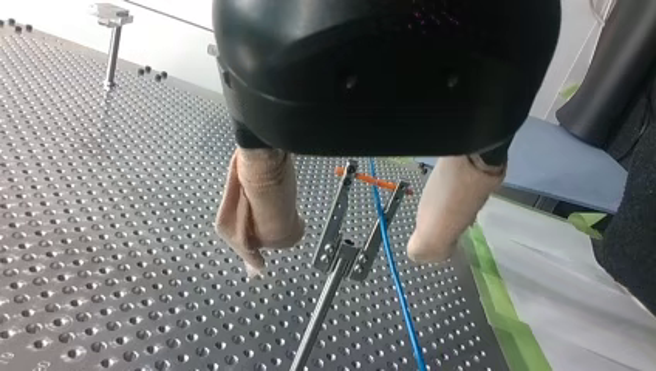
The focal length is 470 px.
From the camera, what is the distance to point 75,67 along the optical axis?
72.3 centimetres

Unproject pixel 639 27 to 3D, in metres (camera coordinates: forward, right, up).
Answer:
(1.172, 0.765, 0.433)

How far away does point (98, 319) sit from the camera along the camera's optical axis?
309 mm

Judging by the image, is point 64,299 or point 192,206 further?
point 192,206

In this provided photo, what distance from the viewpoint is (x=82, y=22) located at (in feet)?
3.10

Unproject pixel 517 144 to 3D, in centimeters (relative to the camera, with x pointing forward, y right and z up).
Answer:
(109.1, 42.6, 12.9)

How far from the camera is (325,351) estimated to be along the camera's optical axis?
1.163ft

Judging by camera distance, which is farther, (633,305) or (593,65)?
(593,65)

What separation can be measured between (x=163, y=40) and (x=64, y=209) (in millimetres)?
833

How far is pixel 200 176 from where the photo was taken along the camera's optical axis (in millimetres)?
540

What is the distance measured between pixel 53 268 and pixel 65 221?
5.9cm

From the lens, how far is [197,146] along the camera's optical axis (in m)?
0.62

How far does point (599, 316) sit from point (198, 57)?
0.98m

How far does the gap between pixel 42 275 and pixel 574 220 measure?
899 millimetres

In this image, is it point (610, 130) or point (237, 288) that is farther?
point (610, 130)

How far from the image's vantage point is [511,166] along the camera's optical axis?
973mm

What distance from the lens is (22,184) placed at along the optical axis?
0.41 m

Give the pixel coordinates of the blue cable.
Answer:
(395, 271)
